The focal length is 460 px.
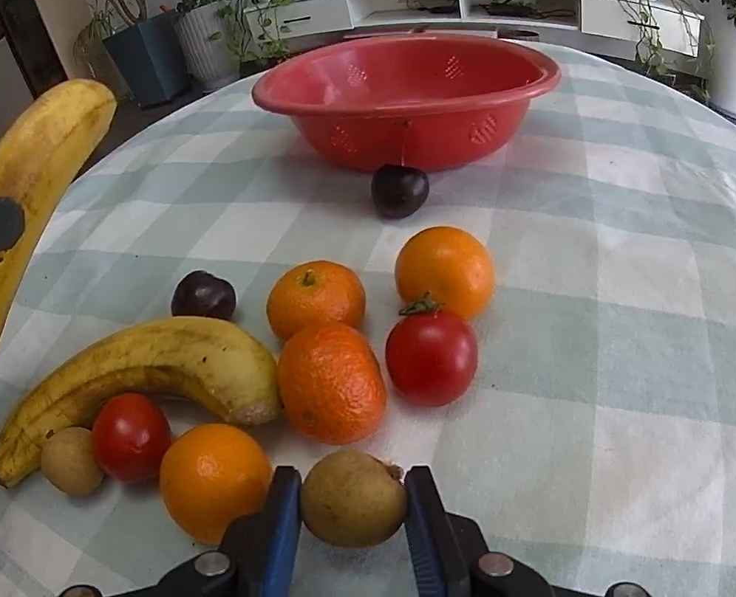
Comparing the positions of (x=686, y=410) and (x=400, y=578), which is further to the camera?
(x=686, y=410)

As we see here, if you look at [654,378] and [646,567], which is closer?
[646,567]

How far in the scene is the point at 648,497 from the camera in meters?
0.114

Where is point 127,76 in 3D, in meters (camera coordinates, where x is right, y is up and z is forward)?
(-1.352, 1.348, 2.140)

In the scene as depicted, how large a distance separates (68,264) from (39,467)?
0.172m

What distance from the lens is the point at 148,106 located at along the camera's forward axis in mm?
2294

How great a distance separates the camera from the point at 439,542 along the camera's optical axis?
8.0 centimetres

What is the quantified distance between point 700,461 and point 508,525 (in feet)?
0.246

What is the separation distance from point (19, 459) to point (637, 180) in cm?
35.3

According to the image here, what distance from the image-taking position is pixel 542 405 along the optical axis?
0.482 ft

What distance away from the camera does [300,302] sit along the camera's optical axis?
0.163m

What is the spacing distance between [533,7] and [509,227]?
209.6 centimetres

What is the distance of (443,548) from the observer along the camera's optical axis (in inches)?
3.08

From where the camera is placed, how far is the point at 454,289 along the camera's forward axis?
0.158 metres

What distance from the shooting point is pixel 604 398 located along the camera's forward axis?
144mm

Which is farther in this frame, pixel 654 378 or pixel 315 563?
pixel 654 378

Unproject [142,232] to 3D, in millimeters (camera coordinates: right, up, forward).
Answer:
(-148, 48, 274)

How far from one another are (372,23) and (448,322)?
82.62 inches

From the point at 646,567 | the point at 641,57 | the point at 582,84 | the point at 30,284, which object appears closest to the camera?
the point at 646,567

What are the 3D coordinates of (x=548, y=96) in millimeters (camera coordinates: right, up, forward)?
(155, 180, 344)

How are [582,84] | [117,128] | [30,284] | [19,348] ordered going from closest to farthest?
[19,348], [30,284], [582,84], [117,128]

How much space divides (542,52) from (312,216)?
400 millimetres

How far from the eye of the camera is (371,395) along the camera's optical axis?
0.132 meters
